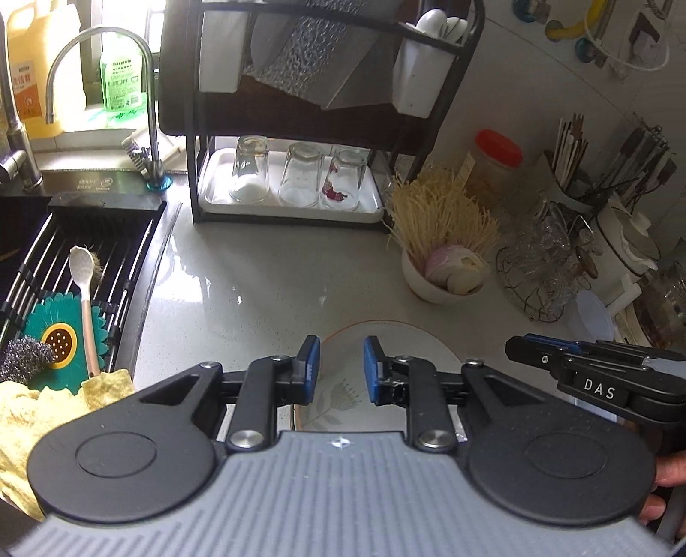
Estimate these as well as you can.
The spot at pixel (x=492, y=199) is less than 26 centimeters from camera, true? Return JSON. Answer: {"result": false}
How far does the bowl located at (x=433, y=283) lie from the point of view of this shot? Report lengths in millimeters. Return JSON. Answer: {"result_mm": 367}
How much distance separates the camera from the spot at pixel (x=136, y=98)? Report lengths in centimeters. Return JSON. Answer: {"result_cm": 44.6}
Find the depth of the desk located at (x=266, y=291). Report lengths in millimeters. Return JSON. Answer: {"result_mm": 381}
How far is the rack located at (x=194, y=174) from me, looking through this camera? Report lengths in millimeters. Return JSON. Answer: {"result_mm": 355}
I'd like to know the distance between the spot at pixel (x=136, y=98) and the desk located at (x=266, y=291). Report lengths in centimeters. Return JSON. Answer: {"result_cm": 45.7}
